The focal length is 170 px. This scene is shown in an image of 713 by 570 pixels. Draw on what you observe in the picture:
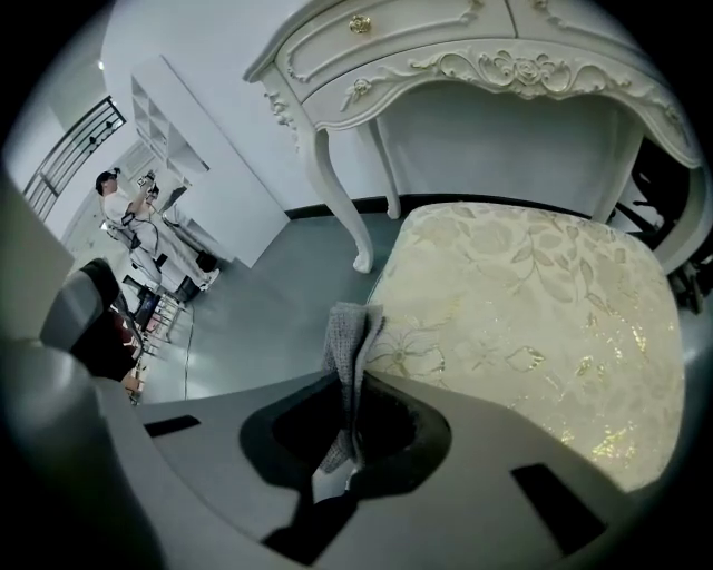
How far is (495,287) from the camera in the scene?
0.097 meters

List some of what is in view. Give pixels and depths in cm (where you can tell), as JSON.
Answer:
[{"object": "white carved dressing table", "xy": [468, 57]}, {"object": "cloth", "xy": [348, 340], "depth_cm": 9.9}, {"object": "cushioned seat", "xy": [524, 324]}]

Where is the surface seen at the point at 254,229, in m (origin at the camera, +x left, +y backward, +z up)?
(0.805, -1.218, 0.473)

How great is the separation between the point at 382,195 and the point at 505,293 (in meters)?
0.899

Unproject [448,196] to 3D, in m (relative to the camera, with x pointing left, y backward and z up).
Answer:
(-0.431, -0.661, 0.420)

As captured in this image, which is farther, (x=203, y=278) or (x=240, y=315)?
(x=203, y=278)

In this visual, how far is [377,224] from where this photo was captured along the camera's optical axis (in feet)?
2.959

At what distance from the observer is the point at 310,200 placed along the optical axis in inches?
44.73

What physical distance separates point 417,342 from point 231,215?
1.474 metres

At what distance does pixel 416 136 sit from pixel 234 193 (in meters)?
1.256

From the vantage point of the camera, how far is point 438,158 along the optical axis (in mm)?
547

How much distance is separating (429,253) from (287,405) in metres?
0.143

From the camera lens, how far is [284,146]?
31.08 inches

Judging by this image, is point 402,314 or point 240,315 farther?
point 240,315

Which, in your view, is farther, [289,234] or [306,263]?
[289,234]

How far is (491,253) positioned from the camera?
0.110 m

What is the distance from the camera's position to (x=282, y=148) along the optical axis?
80.8 cm

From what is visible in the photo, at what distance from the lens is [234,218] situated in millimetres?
1080
